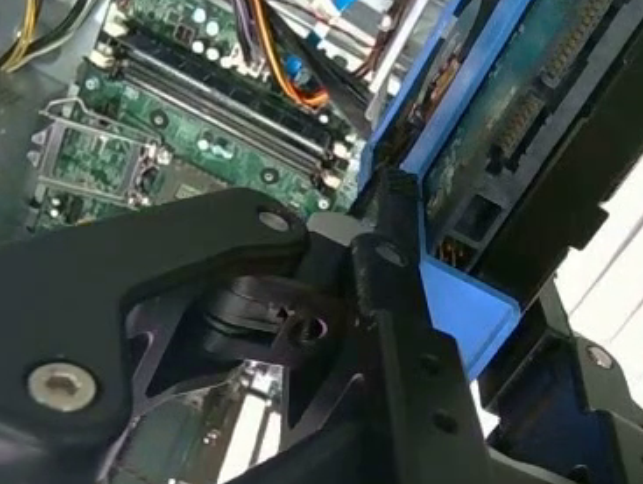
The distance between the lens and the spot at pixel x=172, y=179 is 46.5 centimetres.
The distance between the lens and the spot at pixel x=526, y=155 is 11.8 centimetres.
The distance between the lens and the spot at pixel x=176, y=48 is 42.6 centimetres.
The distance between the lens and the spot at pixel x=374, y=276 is 10.7 centimetres.
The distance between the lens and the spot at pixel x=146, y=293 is 8.7 centimetres.
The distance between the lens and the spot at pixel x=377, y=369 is 8.5 centimetres.
